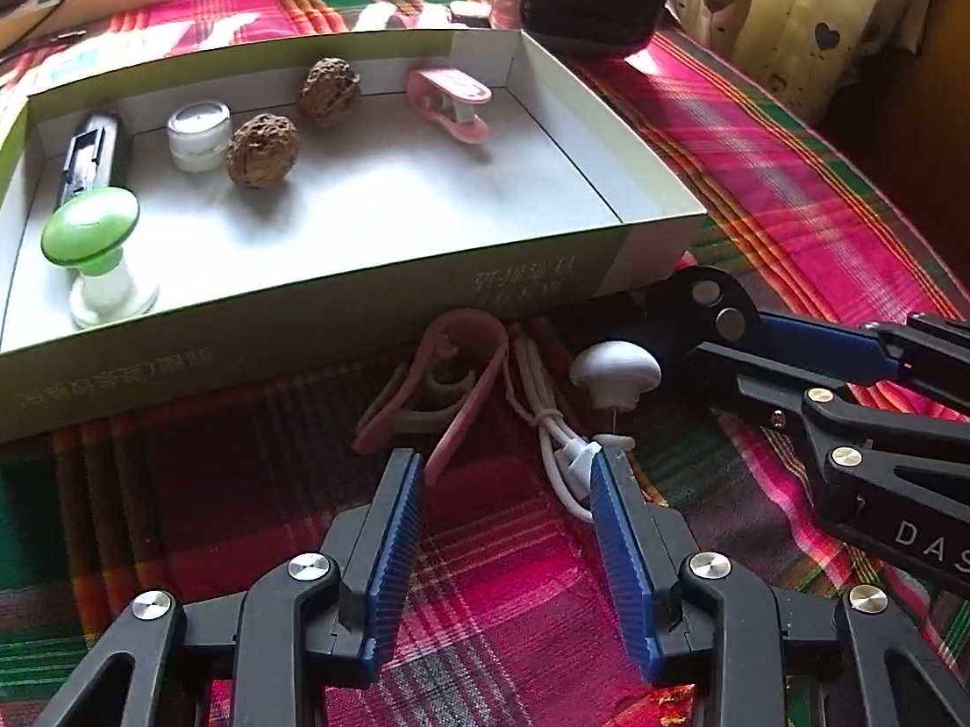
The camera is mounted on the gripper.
The pink clip at (441,95) is how far from the camera (metres)?
Answer:
0.220 meters
Would you mind estimating how wide the white mushroom-shaped knob at (616,372) is (metres)?
Answer:
0.020 meters
How far away from the viewer does the white mushroom-shaped knob at (616,372) sit (metres)?
Answer:
0.147 meters
